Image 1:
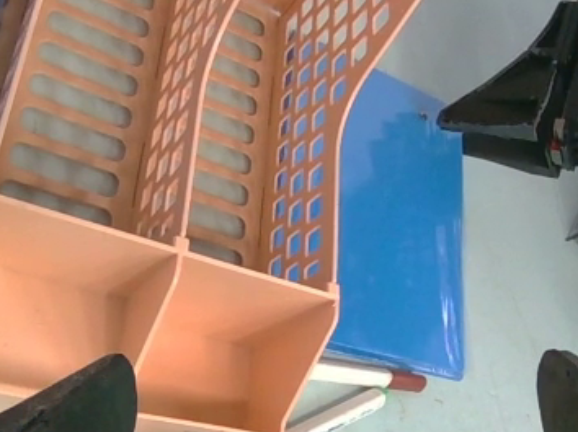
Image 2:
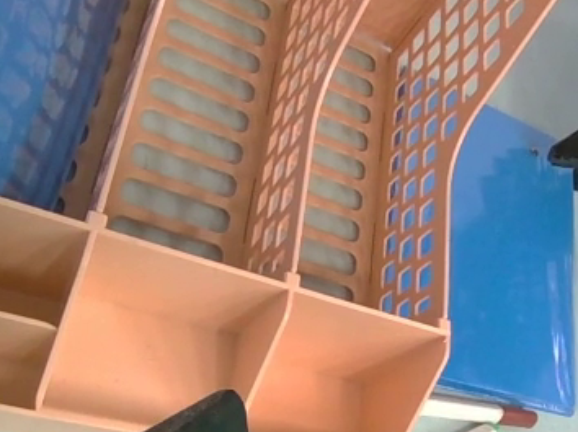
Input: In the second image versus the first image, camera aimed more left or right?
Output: Left.
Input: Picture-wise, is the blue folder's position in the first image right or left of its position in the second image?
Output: Left.
